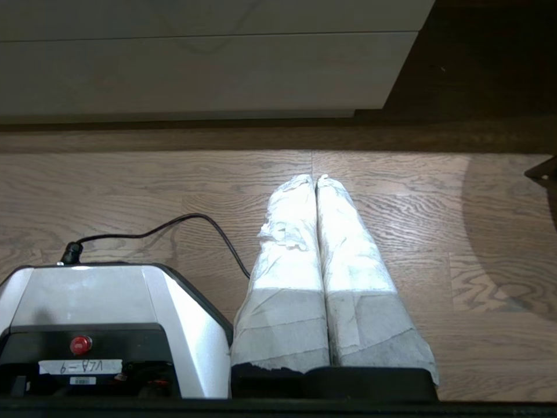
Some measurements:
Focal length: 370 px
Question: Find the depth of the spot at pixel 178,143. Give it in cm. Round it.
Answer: 91 centimeters

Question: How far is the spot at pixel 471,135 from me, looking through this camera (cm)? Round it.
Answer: 88 centimeters

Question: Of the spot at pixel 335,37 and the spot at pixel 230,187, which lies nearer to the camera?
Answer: the spot at pixel 335,37

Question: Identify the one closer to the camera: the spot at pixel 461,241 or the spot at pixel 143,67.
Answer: the spot at pixel 143,67

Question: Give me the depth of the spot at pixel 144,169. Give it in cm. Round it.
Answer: 89 centimeters

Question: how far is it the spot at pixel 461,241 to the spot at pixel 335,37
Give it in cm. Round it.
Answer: 52 centimeters

